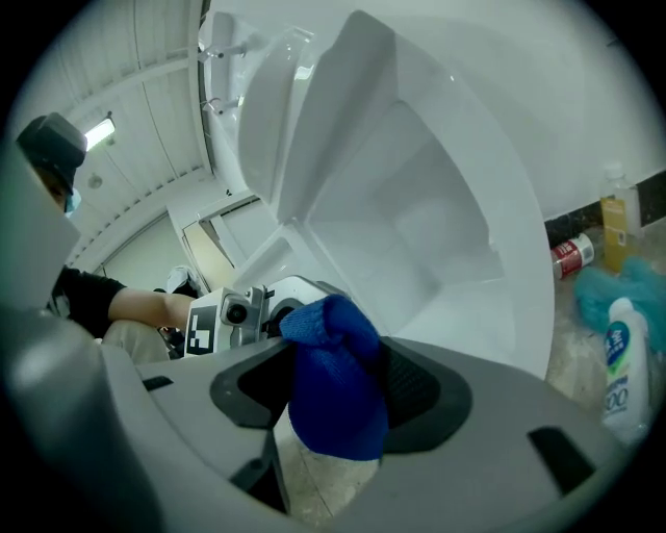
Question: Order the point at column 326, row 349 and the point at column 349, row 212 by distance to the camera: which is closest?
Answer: The point at column 326, row 349

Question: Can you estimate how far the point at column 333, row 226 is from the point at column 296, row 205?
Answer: 8.1 cm

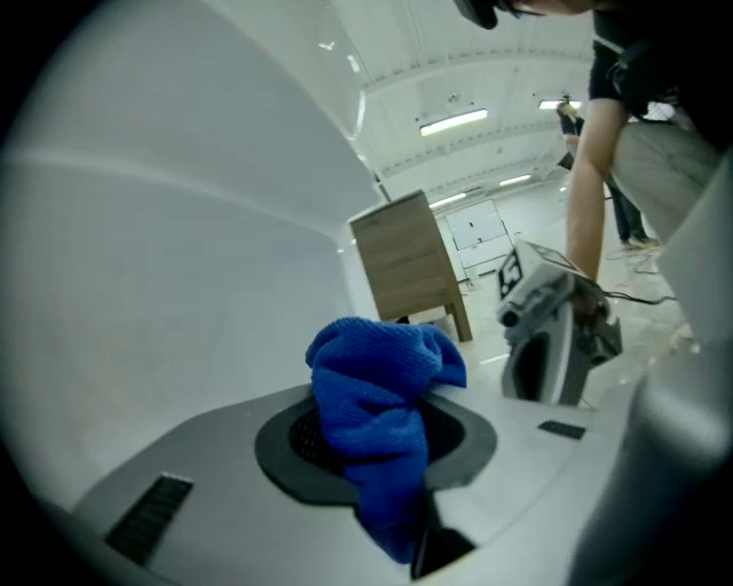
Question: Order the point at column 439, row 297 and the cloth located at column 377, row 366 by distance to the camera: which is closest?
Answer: The cloth located at column 377, row 366

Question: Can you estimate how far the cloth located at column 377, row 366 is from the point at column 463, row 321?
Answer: 79.4 cm

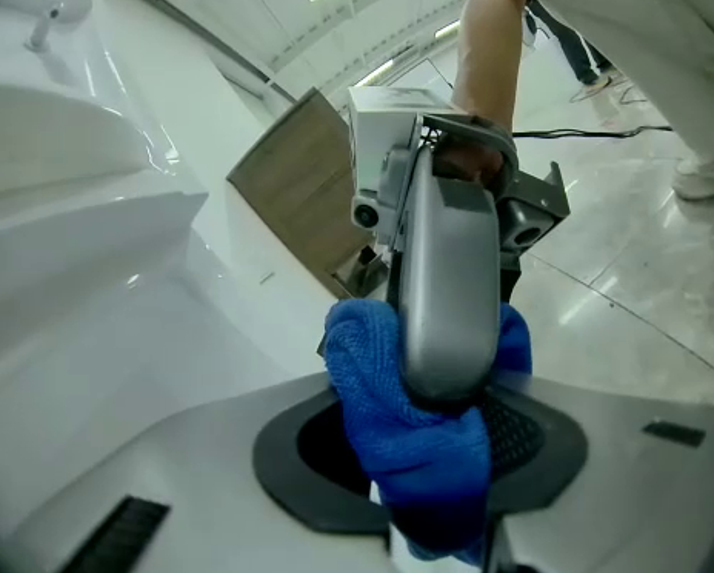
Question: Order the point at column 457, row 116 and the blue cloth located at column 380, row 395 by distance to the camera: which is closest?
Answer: The blue cloth located at column 380, row 395

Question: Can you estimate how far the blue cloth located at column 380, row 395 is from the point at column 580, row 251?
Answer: 45.7 cm

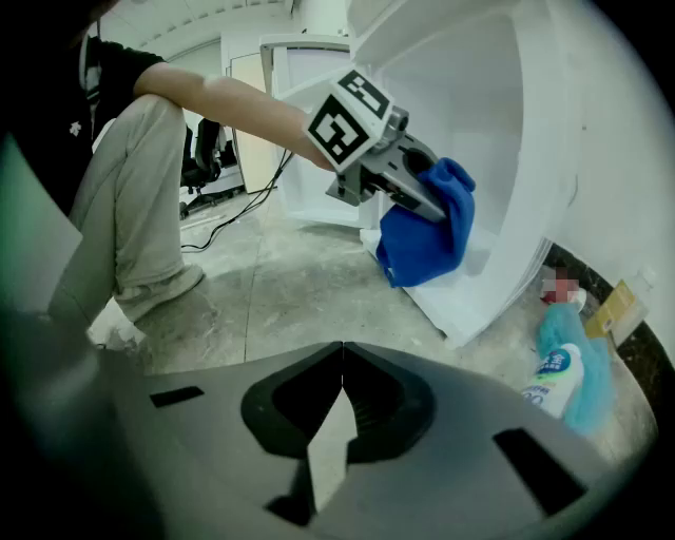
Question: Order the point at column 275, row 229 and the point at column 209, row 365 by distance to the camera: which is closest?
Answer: The point at column 209, row 365

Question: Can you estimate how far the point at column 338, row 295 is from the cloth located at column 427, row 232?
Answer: 17.3 cm

